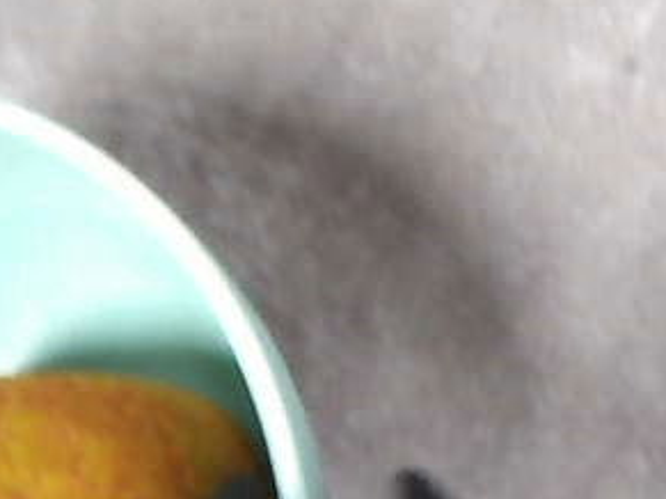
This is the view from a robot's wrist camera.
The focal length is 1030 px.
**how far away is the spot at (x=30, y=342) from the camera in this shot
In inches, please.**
It's roughly 6.8 inches from the lens.

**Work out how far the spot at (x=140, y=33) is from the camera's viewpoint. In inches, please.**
The spot at (x=140, y=33) sits about 7.2 inches away.

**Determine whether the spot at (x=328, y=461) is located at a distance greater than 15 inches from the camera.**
nope

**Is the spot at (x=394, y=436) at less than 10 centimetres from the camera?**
nope

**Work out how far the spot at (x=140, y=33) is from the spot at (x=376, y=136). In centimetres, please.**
Roughly 4.8 centimetres.

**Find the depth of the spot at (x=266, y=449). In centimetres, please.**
The camera is 15.1 centimetres from the spot at (x=266, y=449).

